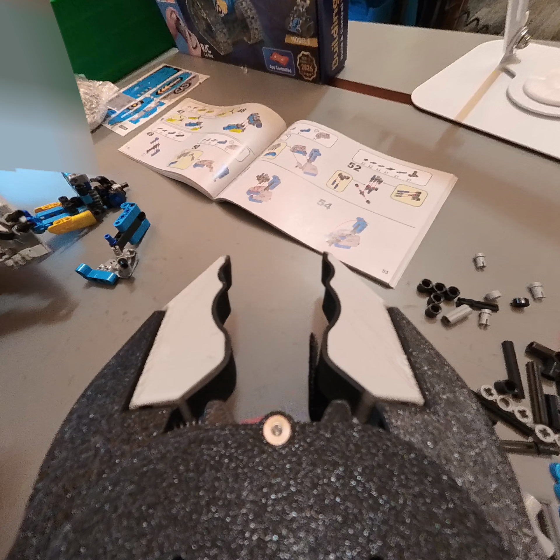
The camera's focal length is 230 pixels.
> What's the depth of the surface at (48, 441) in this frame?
About 0.155 m.
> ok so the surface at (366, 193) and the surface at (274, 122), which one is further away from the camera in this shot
The surface at (274, 122).
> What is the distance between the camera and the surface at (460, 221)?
About 0.184 m.
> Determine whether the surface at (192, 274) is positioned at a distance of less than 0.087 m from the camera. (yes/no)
No.
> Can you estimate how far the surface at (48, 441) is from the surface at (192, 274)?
About 0.143 m.
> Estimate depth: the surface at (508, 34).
About 0.234 m.
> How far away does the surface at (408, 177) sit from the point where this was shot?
About 0.211 m.
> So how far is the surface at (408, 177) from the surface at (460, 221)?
About 0.060 m.
